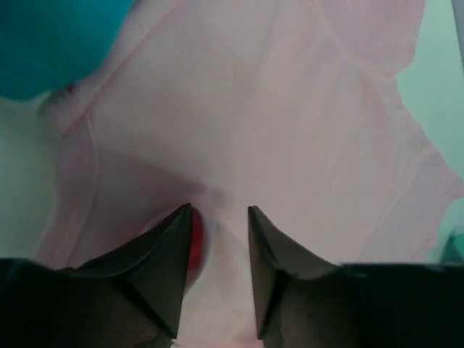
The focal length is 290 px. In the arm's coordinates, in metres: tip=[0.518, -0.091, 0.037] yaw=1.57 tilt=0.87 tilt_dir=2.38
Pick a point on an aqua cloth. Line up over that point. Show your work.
Aqua cloth: pixel (63, 43)
Spot straight below the gripper: (196, 196)
Gap right in the picture ≈ -0.063 m
Gap up in the picture ≈ 0.075 m
Picture right, in the arm's axes = (cos(yaw), sin(yaw)) = (cos(1.57), sin(1.57)) = (0.001, 1.000)
Picture up, in the arm's axes = (-sin(yaw), cos(yaw)) = (-1.000, 0.001)
Move = gap right × picture right + gap up × picture up = -0.063 × (0.001, 1.000) + 0.075 × (-1.000, 0.001) = (-0.075, -0.063) m
Target = tip + move = (0.518, -0.091) + (-0.075, -0.063) = (0.443, -0.154) m
Distance to move = √((-0.075)² + (-0.063)²) = 0.098 m
Already lined up (within 0.02 m)? 0.098 ≥ 0.02, so no
